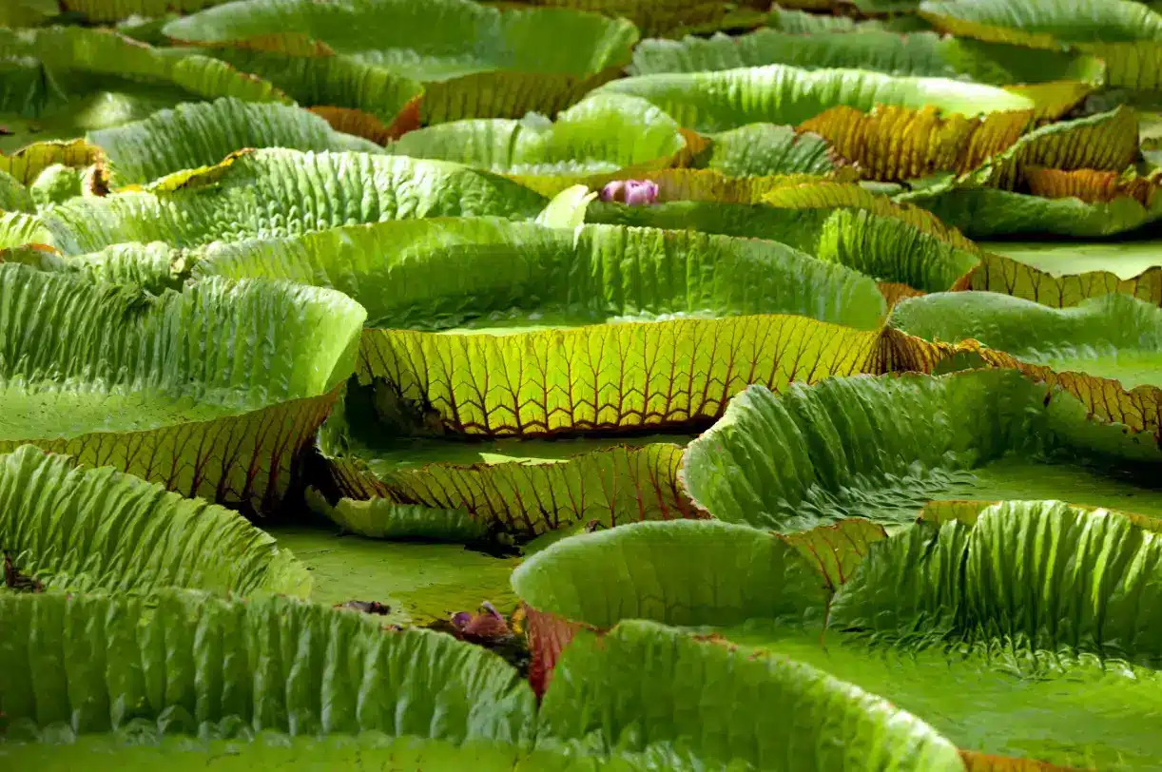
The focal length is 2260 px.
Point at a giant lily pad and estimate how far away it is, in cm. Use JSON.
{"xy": [561, 354], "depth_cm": 421.6}
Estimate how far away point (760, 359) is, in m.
4.29
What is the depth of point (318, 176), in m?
5.25
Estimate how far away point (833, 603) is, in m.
3.38
